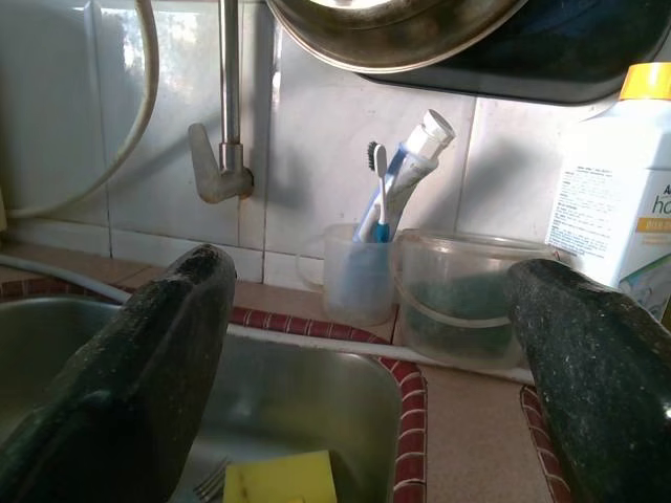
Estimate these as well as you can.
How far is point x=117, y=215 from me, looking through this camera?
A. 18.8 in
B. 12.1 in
A
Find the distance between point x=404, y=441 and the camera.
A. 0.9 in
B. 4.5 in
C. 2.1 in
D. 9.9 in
D
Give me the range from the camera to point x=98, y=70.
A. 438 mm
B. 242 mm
A
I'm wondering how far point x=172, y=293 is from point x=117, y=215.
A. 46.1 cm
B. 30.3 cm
A
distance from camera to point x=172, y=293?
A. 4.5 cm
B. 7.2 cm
B
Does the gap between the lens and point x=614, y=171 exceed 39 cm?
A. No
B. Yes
A
